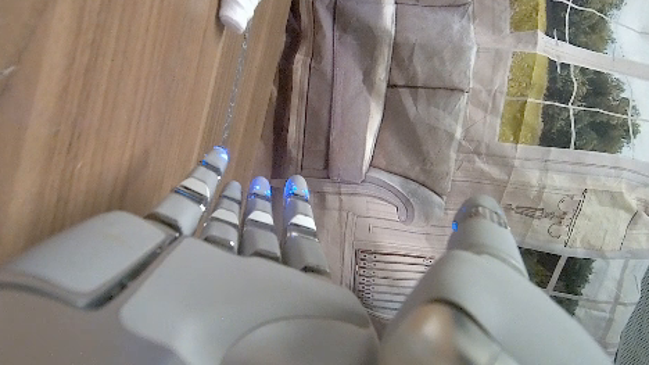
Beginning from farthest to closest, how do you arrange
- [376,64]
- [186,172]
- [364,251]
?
[376,64]
[364,251]
[186,172]

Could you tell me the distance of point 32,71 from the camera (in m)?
0.104

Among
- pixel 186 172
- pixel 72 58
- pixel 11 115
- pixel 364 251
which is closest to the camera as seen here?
pixel 11 115

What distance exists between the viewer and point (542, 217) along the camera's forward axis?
62.6 centimetres

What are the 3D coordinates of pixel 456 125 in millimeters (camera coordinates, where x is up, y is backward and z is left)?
(99, -611, -245)

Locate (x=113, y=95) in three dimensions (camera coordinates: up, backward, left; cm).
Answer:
(4.2, -15.1, 10.9)

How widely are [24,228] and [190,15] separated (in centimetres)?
16.4

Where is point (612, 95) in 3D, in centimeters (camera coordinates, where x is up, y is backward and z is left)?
(15.0, -63.2, -53.0)

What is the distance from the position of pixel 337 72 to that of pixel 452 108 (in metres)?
0.226

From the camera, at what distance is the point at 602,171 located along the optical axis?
603 mm

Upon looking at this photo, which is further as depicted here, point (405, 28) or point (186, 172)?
point (405, 28)

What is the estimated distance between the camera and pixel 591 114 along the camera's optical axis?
24.19 inches

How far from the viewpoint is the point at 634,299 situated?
67.3 centimetres

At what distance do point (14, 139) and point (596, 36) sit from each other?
0.873 m

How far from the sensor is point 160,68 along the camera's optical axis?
189 millimetres

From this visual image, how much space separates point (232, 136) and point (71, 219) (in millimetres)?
267

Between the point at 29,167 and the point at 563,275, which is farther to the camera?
the point at 563,275

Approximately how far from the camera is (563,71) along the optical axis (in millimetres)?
611

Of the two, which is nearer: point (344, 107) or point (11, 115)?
point (11, 115)

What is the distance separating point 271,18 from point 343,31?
0.205m

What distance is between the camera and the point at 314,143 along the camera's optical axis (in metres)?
0.589

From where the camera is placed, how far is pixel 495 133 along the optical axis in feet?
1.981

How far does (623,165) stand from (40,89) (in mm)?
813
